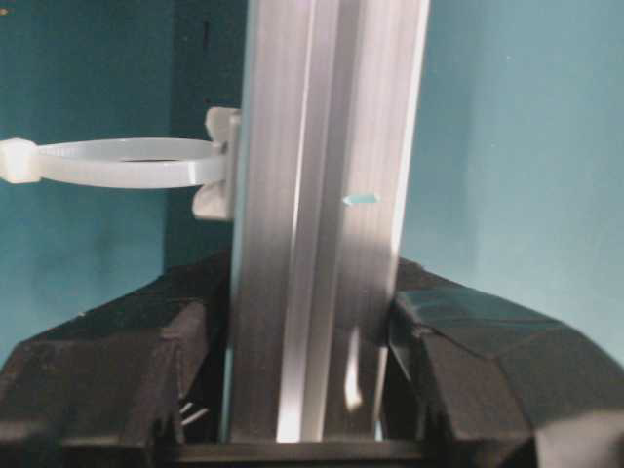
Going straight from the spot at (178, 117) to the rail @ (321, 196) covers 0.06 m.
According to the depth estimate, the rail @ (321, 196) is 0.11 m from the camera.
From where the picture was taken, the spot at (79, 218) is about 0.16 m away.
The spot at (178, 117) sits 0.16 m from the camera.
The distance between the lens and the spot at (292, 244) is 0.11 m.
